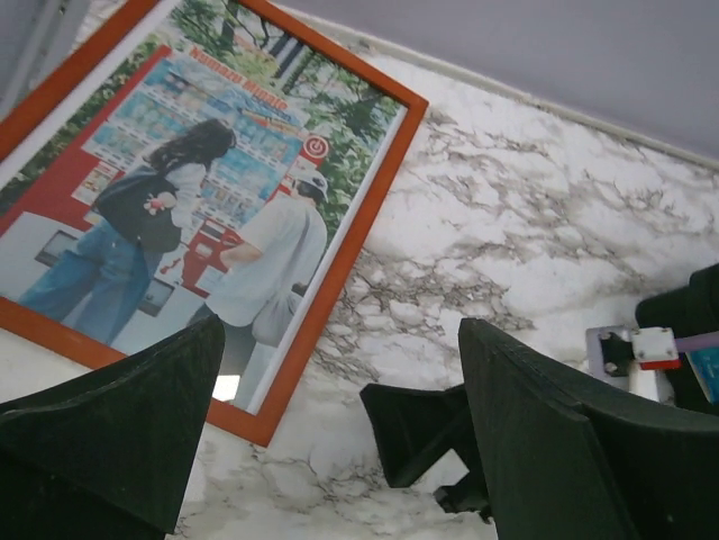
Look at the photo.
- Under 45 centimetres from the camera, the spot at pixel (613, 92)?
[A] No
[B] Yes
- [A] No
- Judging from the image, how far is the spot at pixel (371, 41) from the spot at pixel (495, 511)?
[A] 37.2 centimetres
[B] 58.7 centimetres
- [B] 58.7 centimetres
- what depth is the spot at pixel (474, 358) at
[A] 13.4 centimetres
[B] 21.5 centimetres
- [A] 13.4 centimetres
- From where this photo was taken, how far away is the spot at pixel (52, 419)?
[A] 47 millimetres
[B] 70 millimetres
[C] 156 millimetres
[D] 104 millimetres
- [B] 70 millimetres
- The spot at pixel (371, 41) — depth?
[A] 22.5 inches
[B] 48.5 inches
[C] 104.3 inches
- [A] 22.5 inches
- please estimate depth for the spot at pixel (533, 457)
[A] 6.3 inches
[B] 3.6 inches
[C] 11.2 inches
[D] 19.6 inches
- [B] 3.6 inches
